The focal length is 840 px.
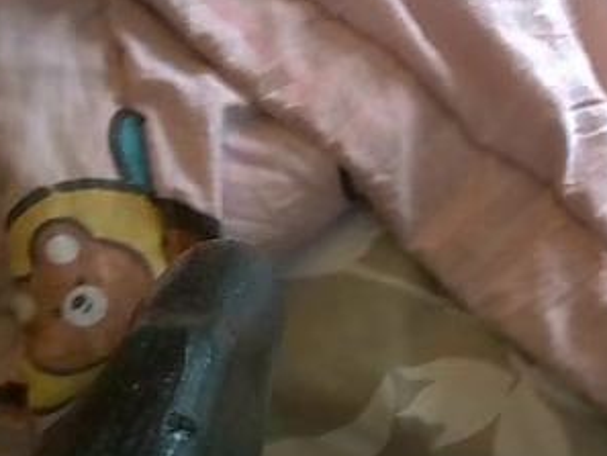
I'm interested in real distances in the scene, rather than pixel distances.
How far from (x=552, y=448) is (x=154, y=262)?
16.1 cm

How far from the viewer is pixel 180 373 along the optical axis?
0.228ft

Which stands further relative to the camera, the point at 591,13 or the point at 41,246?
the point at 591,13

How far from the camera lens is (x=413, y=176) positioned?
0.317 m

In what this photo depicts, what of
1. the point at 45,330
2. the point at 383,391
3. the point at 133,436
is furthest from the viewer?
the point at 383,391

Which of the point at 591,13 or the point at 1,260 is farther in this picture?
the point at 591,13

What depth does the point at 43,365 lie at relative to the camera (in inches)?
10.94

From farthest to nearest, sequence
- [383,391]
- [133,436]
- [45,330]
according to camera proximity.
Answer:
[383,391] → [45,330] → [133,436]

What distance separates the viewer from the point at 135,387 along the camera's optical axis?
69mm

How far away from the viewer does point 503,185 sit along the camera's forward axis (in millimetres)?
314

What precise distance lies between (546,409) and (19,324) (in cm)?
19.4

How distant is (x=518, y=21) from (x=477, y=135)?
53mm

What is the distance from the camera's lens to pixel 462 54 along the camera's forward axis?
32.2cm

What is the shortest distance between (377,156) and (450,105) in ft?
0.121

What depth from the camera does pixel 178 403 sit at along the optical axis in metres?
0.066

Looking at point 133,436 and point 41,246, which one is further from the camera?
point 41,246

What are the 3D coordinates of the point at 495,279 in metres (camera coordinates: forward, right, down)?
(0.309, 0.072, 0.019)

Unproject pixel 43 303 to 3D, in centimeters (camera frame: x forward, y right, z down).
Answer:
(27.9, -8.4, 2.5)

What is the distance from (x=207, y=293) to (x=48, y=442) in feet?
0.076

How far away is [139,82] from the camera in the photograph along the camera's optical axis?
0.307 meters

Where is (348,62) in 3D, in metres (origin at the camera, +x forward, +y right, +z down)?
(0.322, 0.017, -0.064)

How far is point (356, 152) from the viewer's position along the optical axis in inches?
12.30

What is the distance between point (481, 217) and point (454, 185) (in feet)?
0.054
